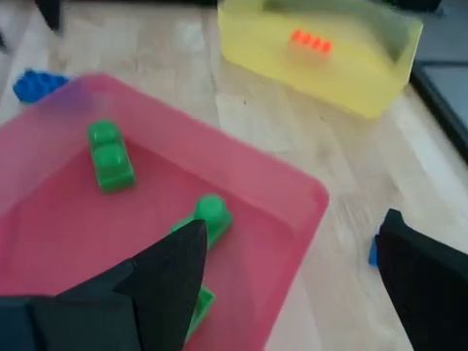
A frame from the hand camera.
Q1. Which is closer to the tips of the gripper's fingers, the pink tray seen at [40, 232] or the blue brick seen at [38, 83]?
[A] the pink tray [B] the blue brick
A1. A

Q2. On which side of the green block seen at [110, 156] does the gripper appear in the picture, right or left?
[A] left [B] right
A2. B

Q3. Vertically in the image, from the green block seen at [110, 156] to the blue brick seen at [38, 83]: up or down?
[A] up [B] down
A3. A

